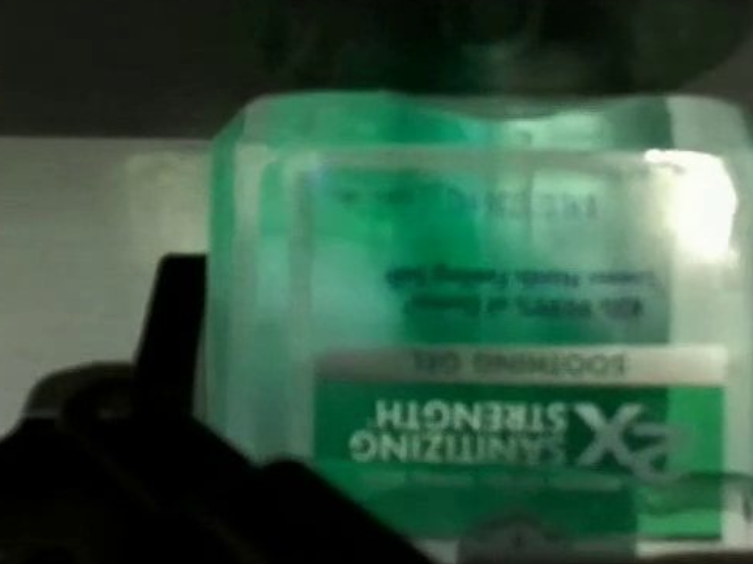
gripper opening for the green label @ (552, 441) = 2 centimetres
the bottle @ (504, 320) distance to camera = 13 centimetres
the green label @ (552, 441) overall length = 5 centimetres
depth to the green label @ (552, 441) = 13 centimetres
